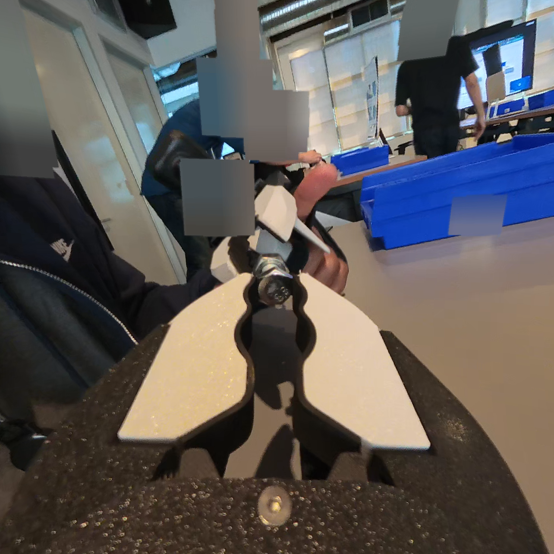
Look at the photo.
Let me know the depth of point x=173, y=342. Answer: 3.4in.
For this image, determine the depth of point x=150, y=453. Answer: 2.3in.
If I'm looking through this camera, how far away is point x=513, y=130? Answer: 110.9in.
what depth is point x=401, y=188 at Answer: 17.7in.
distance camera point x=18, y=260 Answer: 9.5in.
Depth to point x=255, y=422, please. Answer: 8.9in.
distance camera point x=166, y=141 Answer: 9.7in.
